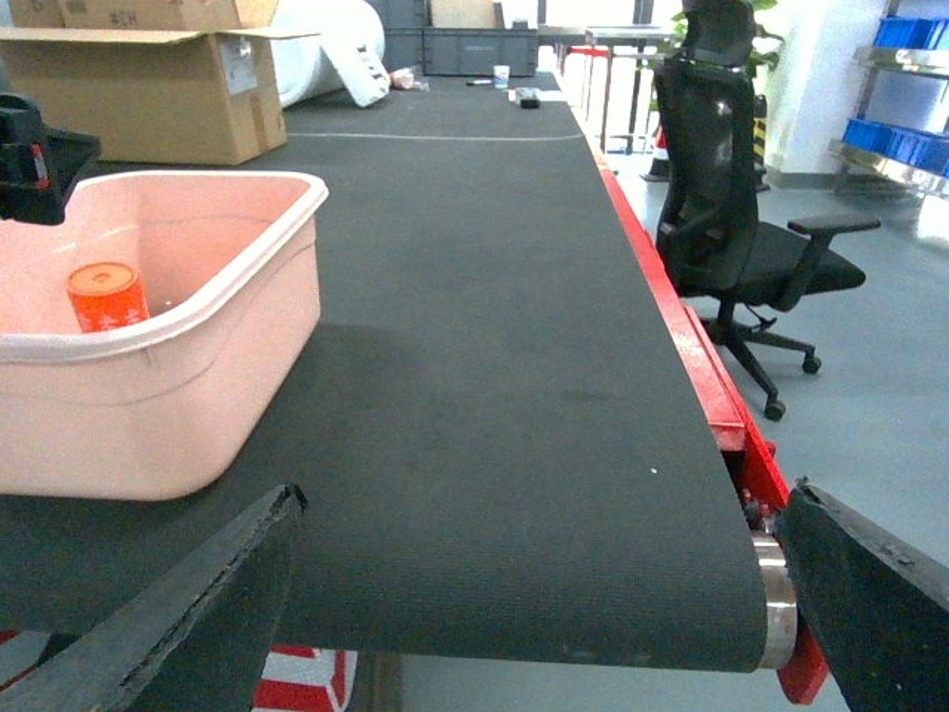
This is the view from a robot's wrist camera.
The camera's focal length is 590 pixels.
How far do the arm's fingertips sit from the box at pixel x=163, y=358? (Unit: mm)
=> 294 mm
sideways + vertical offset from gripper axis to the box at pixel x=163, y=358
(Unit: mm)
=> 189 mm to the left and 88 mm down
